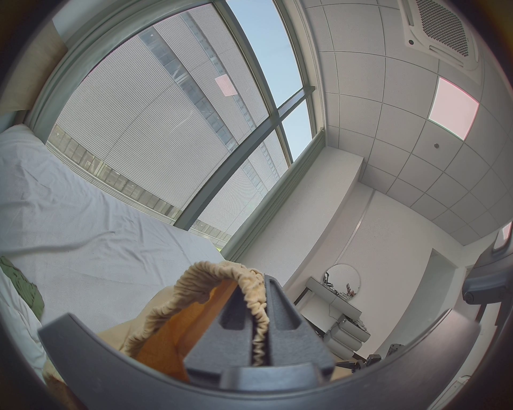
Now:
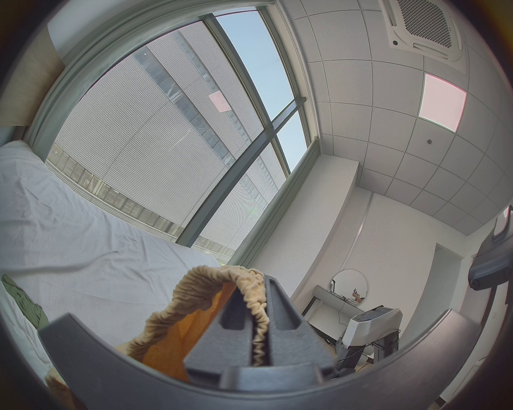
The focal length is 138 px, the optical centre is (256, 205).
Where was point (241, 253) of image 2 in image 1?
[238, 238]
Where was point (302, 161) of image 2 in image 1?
[306, 151]
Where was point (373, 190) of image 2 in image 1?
[375, 188]
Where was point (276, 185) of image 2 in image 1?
[278, 173]
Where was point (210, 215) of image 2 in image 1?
[209, 199]
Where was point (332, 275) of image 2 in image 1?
[326, 268]
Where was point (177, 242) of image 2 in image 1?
[175, 224]
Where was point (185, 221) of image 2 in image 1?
[184, 205]
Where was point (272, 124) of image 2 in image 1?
[277, 111]
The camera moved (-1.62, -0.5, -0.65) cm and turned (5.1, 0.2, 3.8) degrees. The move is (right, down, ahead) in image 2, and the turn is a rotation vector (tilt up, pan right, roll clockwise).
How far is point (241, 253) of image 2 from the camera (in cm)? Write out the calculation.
Match in image 1: (238, 238)
Lens distortion: small
Corrected for the turn = (238, 238) rotated by (-5.1, -0.2, -3.8) degrees = (240, 252)
Shift in x = 240 − 241 = -1 px, too small to triangulate
Depth ≈ 176.1 cm
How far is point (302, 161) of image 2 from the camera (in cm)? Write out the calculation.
Match in image 1: (306, 151)
Lens distortion: small
Corrected for the turn = (306, 151) rotated by (-5.1, -0.2, -3.8) degrees = (301, 162)
Shift in x = 301 − 302 = -1 px, too small to triangulate
Depth ≈ 213.6 cm
